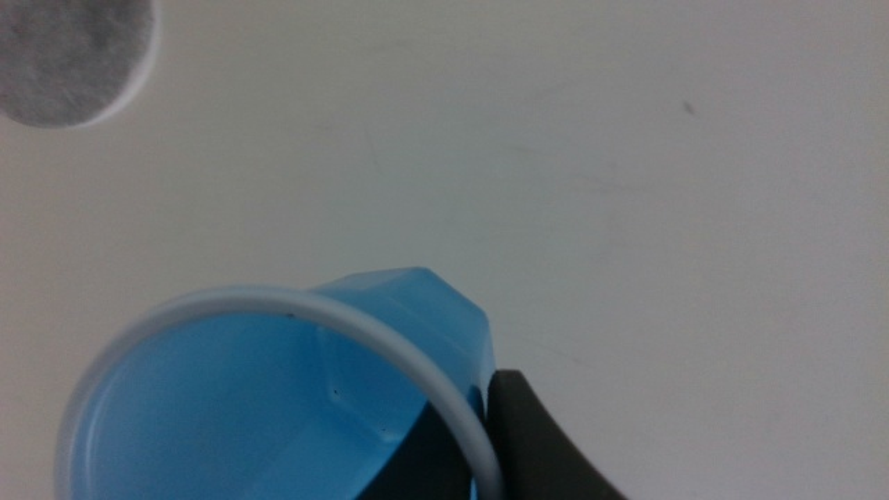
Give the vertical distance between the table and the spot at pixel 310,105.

0.000 m

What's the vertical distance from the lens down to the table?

0.251 m

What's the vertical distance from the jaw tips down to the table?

0.136 m

